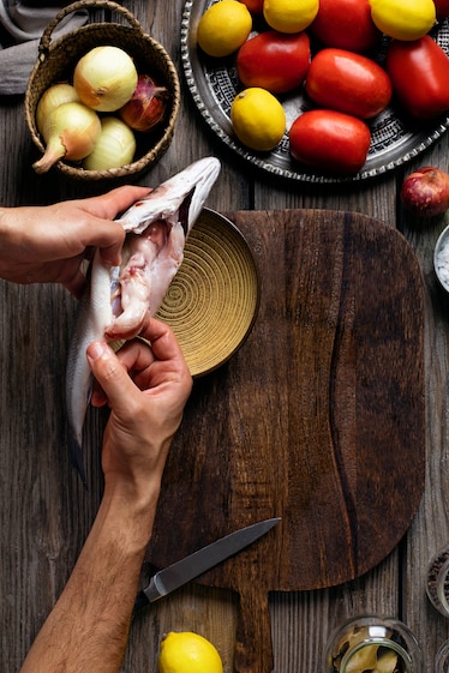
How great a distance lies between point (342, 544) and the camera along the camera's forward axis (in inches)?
50.6

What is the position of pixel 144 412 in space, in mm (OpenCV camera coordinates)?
(-99, 93, 1059)

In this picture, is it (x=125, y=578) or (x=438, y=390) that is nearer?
(x=125, y=578)

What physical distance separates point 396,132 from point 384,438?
46 cm

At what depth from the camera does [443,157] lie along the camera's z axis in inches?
52.3

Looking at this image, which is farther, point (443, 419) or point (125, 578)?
point (443, 419)

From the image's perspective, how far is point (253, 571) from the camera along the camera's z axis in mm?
1277

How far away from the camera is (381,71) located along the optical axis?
127cm

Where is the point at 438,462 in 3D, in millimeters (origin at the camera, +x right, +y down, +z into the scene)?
(328, 193, 1316)

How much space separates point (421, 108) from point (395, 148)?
70mm

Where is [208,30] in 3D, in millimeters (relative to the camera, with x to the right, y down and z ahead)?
(-24, -453, 1270)

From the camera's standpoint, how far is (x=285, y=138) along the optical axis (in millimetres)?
1305

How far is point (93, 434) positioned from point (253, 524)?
0.28 m

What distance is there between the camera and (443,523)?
51.8 inches

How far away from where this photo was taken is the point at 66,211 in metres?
1.11

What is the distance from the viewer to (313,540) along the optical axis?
129 cm

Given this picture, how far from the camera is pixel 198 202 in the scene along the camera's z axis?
45.6 inches

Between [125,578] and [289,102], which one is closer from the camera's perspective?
[125,578]

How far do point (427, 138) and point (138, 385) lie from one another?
1.89 feet

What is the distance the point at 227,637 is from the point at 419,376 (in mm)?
488

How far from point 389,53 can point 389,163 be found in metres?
0.16
